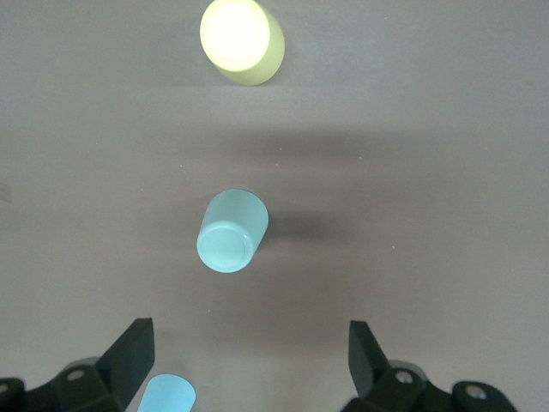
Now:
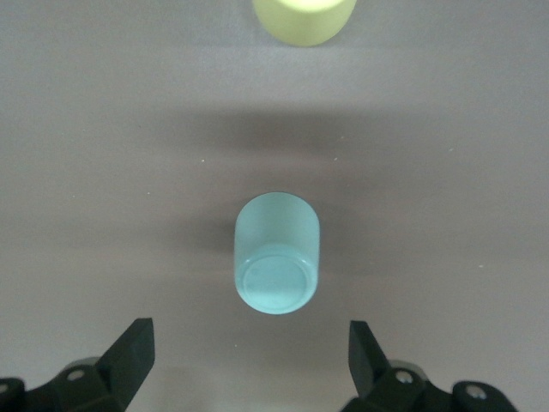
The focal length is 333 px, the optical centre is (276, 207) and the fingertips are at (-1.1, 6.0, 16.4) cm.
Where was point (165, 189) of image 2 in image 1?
[154, 187]
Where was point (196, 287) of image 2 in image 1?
[176, 262]
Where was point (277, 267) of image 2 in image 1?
[225, 237]
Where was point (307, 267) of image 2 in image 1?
[246, 239]
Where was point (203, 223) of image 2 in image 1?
[182, 213]
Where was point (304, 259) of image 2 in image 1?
[245, 234]
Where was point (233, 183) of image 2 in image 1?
[204, 182]
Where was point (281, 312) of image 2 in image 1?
[230, 270]
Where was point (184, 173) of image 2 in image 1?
[167, 175]
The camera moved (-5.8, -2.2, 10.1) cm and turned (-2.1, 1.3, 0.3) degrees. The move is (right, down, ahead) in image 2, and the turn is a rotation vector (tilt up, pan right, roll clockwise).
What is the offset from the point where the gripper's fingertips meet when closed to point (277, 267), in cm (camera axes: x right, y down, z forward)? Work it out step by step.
Match in image 1: (225, 237)
Lens distortion: small
Corrected for the turn = (225, 237) rotated by (2.1, -1.3, -0.3) degrees = (218, 225)
Disparity in x = 218 - 277 = -59 px
Pixels from centre = 218 - 276 = -58 px
Depth = (focal length · move right - pixels from centre · move ahead) / disparity = (333 · (-5.8) - (-58) · 10.1) / (-59) = (-1931.4 - (-585.8)) / (-59) = -1345.6 / (-59) = 22.8 cm
Right of the camera = (x - centre x) · depth / focal length = (277 - 276) · 22.8 / 333 = 0.1 cm
Down from the camera = (y - centre y) · depth / focal length = (267 - 207) · 22.8 / 333 = 4.1 cm
From the fingertips = (right, down, depth) - fingertips = (0.1, 4.1, 22.8) - (-1.1, 6.0, 16.4) = (1.2, -1.9, 6.4) cm
Between the fingers? no
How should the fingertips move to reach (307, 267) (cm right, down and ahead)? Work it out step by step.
Match in image 1: (246, 239)
Lens distortion: small
Corrected for the turn = (246, 239) rotated by (2.1, -1.3, -0.3) degrees = (239, 227)
Disparity in x = 239 - 307 = -68 px
Pixels from centre = 239 - 276 = -37 px
Depth = (focal length · move right - pixels from centre · move ahead) / disparity = (333 · (-5.8) - (-37) · 10.1) / (-68) = (-1931.4 - (-373.7)) / (-68) = -1557.7 / (-68) = 22.9 cm
Right of the camera = (x - centre x) · depth / focal length = (307 - 276) · 22.9 / 333 = 2.1 cm
Down from the camera = (y - centre y) · depth / focal length = (267 - 207) · 22.9 / 333 = 4.1 cm
From the fingertips = (right, down, depth) - fingertips = (2.1, 4.1, 22.9) - (-1.1, 6.0, 16.4) = (3.2, -1.9, 6.5) cm
Between the fingers? no
